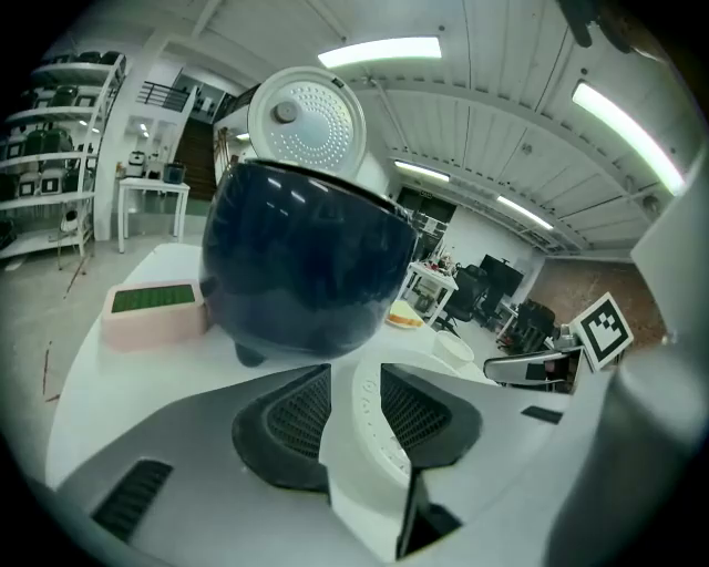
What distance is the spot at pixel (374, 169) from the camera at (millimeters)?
3236 mm
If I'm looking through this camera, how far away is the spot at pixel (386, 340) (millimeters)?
335 mm
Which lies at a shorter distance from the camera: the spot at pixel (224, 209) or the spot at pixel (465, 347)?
the spot at pixel (224, 209)
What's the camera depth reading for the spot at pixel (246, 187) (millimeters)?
96 mm
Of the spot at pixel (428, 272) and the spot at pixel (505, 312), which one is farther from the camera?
the spot at pixel (505, 312)
